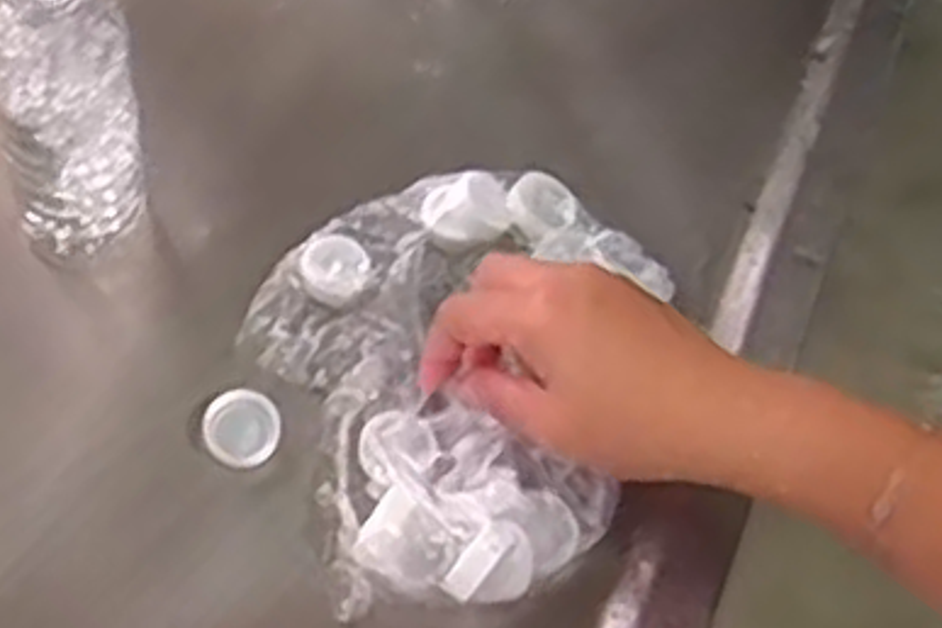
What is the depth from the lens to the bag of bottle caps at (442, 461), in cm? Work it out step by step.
Edge pixels: (472, 168), (472, 609)
Actual size across the view ≈ 18.6 cm
Apparent size = 609 - 168 = 441 px
Focal length ≈ 1360 px
Depth = focal length * actual size / apparent size = 1360 * 18.6 / 441 = 57.4 cm
